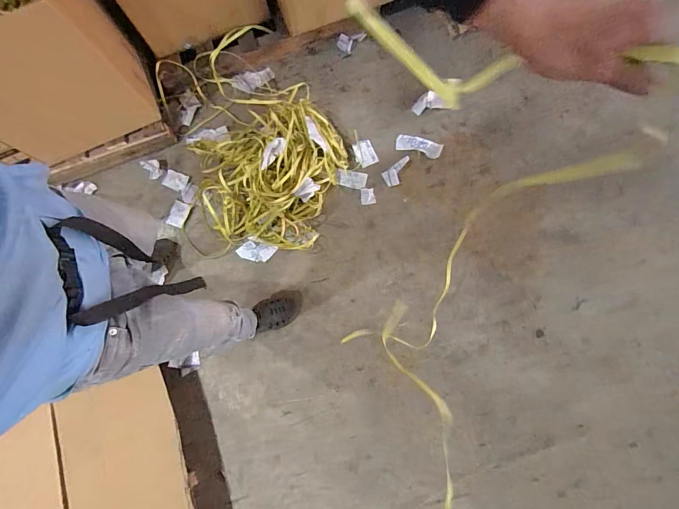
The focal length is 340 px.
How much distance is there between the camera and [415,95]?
58.96 inches

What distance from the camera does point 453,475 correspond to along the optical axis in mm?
1238

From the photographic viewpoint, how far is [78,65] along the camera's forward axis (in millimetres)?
1078

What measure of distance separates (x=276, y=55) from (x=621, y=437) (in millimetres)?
2092

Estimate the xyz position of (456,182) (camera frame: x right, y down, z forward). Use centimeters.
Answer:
(49.9, -30.8, 143.9)

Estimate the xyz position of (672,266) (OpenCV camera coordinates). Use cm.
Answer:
(133.3, 4.8, 135.1)

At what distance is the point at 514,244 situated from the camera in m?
1.388

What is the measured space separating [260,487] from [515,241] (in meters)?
1.367

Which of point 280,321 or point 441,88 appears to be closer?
point 441,88

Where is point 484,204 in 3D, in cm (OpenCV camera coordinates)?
(60.4, -20.6, 140.2)

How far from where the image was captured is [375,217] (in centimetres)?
140.8

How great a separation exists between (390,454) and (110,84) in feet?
5.360

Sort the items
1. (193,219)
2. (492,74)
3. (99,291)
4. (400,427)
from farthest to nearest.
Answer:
(193,219) > (400,427) > (99,291) > (492,74)

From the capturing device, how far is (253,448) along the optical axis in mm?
1260

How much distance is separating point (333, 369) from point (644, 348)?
3.933 ft

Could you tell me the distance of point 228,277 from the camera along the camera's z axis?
4.593ft

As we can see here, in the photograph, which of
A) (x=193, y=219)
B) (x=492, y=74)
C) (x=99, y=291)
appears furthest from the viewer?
(x=193, y=219)

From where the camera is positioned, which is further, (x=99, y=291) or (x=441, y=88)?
(x=99, y=291)

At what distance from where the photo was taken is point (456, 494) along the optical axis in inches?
48.37

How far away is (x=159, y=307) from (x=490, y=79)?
0.600m

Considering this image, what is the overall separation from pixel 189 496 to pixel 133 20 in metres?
1.715

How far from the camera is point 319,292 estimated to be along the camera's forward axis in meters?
1.367

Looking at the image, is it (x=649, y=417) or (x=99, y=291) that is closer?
(x=99, y=291)
